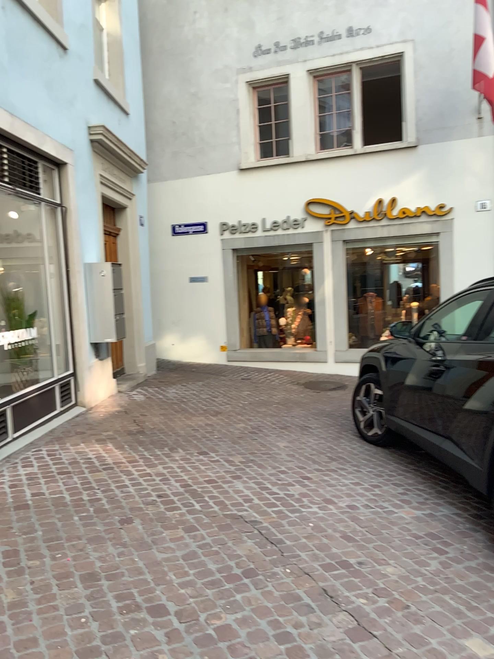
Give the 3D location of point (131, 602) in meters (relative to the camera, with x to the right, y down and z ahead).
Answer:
(-0.51, 1.20, 2.38)

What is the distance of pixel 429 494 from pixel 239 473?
1411mm

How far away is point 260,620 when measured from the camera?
2289 millimetres

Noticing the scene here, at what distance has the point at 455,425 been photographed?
377 centimetres

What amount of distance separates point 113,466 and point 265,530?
1.50 meters

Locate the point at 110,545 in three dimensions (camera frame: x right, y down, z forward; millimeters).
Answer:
(-726, 1153, 2885)

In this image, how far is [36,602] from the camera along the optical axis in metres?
2.37

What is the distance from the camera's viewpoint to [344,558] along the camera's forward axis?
2.89 meters

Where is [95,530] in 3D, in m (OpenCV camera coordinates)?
(-0.86, 1.14, 3.06)

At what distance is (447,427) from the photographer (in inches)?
151

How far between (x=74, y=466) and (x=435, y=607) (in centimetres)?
273

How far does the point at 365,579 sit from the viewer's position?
269 cm

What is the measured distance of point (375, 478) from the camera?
424 cm

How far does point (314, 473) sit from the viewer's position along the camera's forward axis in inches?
168

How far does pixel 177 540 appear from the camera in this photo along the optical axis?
298 cm
